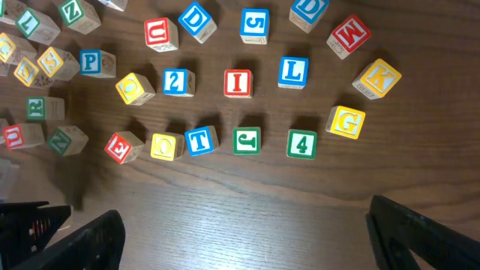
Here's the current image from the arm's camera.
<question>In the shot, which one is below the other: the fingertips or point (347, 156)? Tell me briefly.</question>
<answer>In the shot, the fingertips are below point (347, 156).</answer>
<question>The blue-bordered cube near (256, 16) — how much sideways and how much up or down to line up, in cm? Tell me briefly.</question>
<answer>That's 1.9 cm right and 7.8 cm up.</answer>
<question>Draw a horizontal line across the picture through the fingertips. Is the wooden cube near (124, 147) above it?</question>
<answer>Yes.</answer>
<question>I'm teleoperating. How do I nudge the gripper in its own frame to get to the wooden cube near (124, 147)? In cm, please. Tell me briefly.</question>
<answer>You'd move 14.3 cm left, 7.0 cm down and 19.6 cm forward.</answer>
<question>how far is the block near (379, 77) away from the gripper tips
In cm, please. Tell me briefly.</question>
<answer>Something like 23.6 cm.</answer>
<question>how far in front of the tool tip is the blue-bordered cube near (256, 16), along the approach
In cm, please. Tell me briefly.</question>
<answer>Roughly 22.7 cm.</answer>
